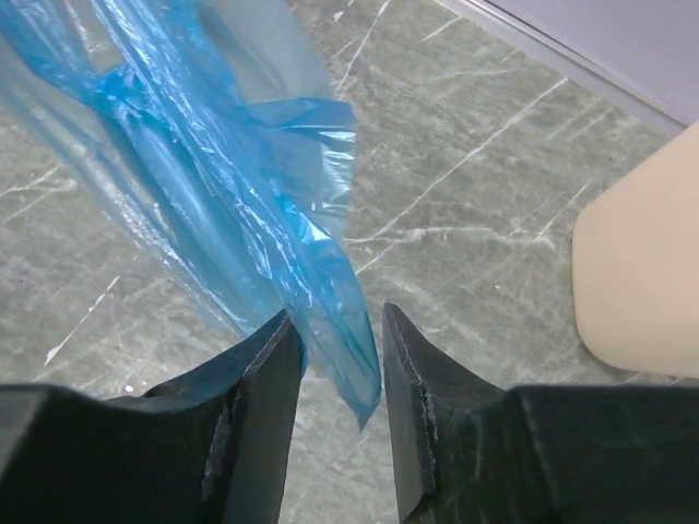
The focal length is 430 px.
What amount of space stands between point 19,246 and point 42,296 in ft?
0.21

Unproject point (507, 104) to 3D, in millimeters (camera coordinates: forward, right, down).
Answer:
(505, 177, -184)

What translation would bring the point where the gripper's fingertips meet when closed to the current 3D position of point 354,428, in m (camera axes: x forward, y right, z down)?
(0.270, 0.002, 0.147)

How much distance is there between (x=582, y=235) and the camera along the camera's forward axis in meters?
0.44

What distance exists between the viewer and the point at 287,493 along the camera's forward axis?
40.4 cm

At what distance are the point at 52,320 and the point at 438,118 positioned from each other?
47.1cm

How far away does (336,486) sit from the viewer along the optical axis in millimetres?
407

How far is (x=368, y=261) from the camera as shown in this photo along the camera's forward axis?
0.46 meters

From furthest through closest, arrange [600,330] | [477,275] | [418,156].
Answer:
[418,156] > [477,275] > [600,330]

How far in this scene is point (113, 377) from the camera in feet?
1.40

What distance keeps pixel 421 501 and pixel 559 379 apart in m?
0.42

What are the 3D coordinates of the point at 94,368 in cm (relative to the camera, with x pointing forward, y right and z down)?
(42.7, -26.4, 10.9)

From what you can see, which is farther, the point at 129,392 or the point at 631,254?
the point at 129,392

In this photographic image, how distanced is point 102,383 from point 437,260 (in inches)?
14.30

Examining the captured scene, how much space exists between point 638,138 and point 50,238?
672 mm

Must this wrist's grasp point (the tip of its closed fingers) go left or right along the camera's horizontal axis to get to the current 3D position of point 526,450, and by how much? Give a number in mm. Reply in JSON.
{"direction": "right", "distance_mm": 18}

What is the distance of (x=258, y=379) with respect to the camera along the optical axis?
0.09 meters

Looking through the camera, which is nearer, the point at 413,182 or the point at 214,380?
the point at 214,380

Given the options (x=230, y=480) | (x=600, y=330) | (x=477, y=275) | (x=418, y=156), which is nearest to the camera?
(x=230, y=480)

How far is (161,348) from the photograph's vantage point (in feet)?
1.42

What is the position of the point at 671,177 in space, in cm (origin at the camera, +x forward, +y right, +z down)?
(31.0, 22.9, -6.0)

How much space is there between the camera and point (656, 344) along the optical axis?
32.8 cm

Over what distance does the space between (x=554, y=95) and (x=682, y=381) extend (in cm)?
34.4

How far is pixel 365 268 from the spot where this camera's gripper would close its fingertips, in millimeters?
307

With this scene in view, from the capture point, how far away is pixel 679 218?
0.29 metres

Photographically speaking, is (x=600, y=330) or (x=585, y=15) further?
(x=585, y=15)

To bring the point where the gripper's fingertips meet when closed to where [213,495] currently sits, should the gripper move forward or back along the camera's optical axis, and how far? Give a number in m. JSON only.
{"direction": "back", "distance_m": 0.082}
